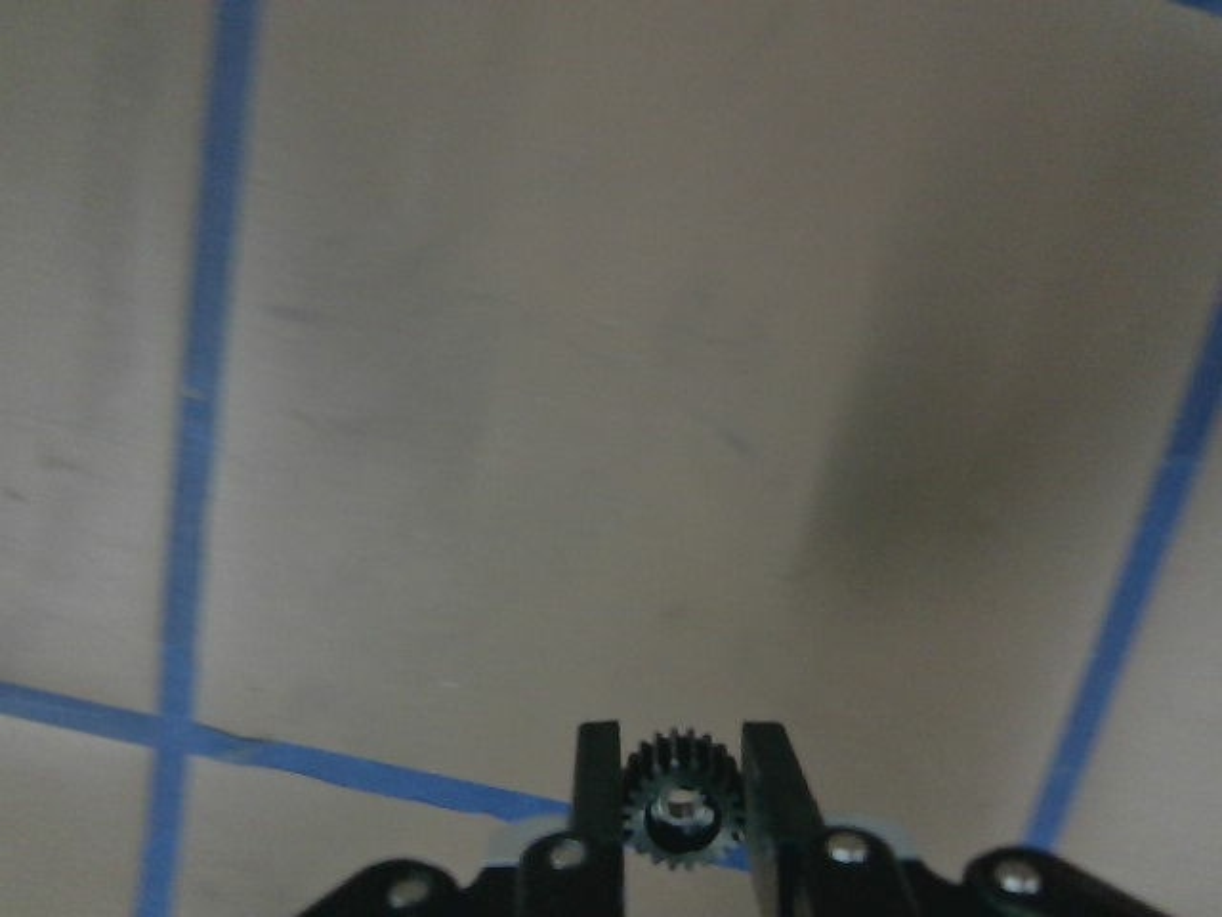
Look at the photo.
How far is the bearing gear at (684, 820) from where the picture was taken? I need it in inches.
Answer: 5.7
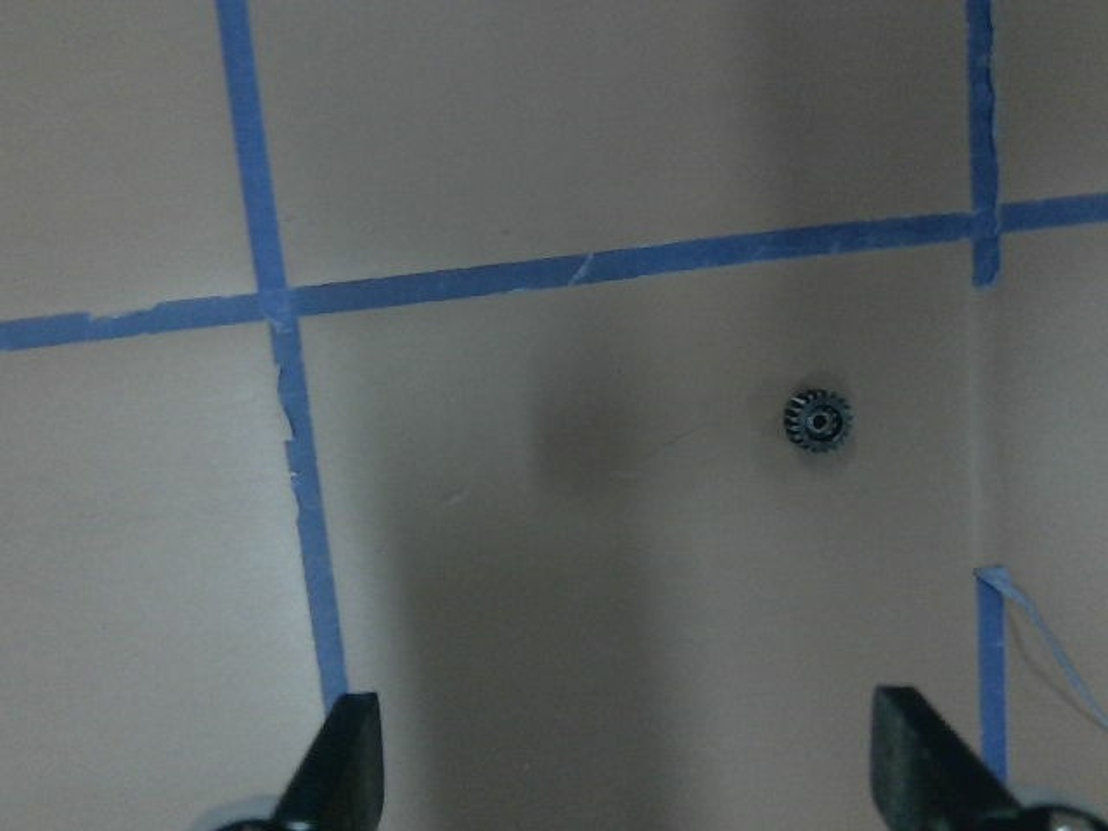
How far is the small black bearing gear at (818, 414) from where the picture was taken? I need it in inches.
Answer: 11.0
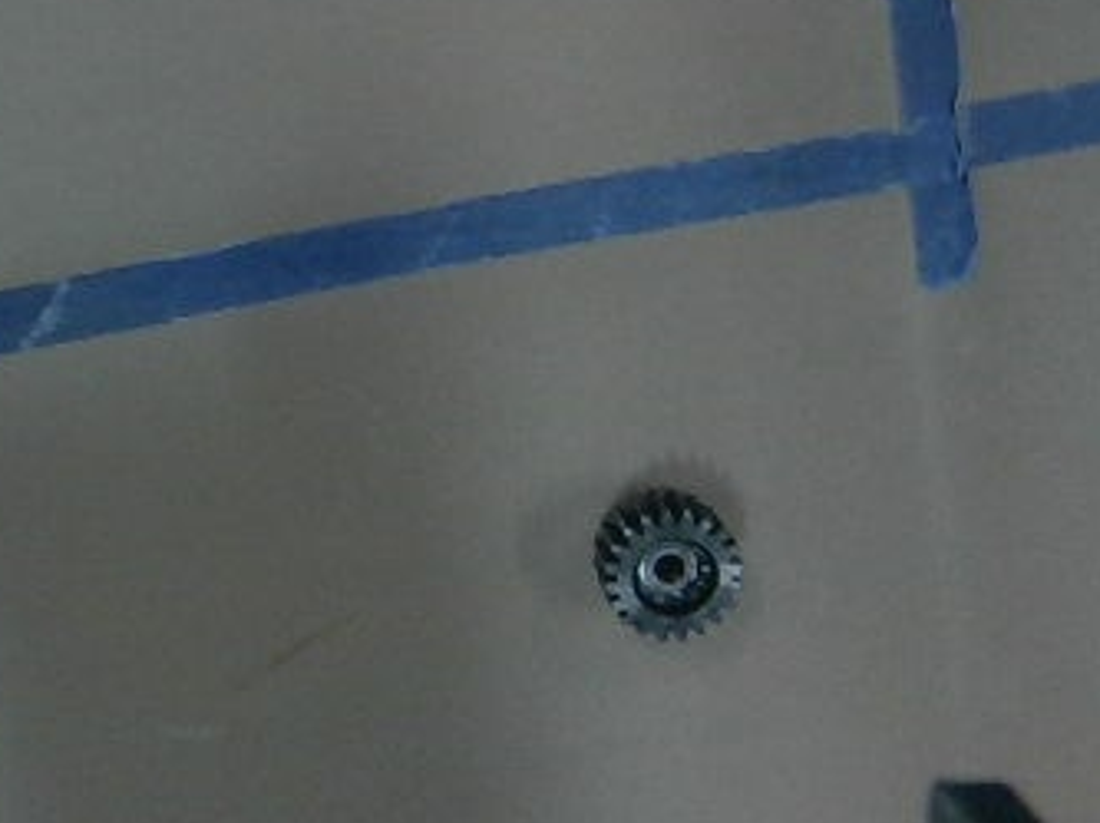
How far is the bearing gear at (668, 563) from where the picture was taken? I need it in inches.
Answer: 9.5
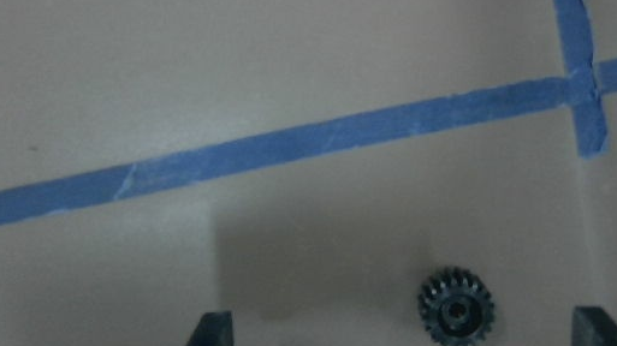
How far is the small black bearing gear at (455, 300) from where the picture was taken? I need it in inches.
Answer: 6.6
